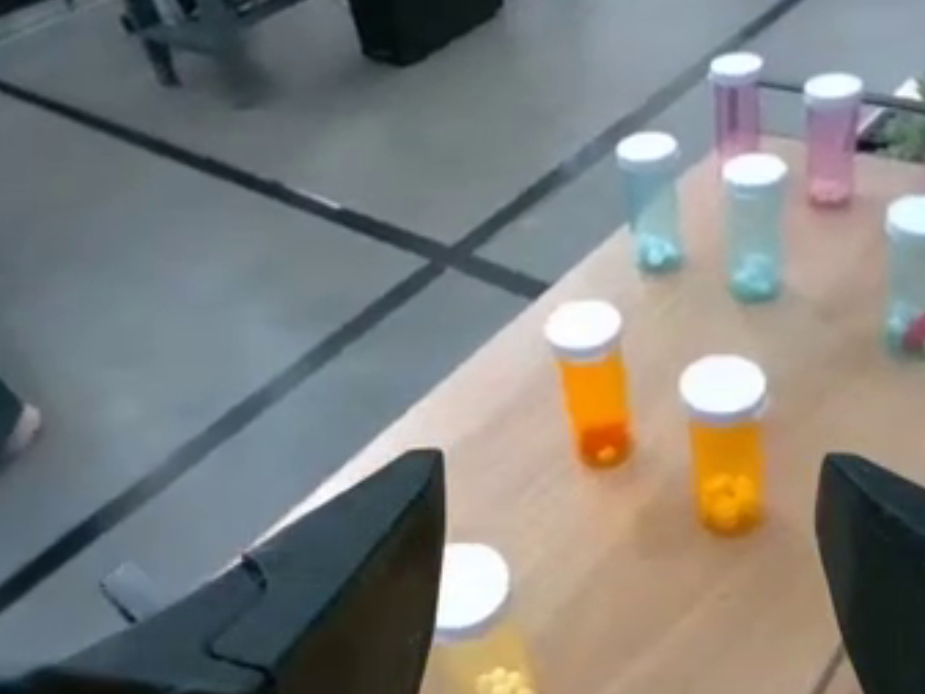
How far the fingers are from the cap seen at 583,325 in mm? Digits only.
=> 197
Check whether the yellow medicine bottle seen at 723,388 lies right of the TCP.
=> Yep.
What's the hand-relative offset to the pink bottle seen at 833,89 in mm? Digits only. Positive means left and down and forward.
=> [-113, -25, 336]
What's the forward offset of the yellow medicine bottle seen at 723,388 from the fingertips along the tool axis in mm? Digits only.
=> 155
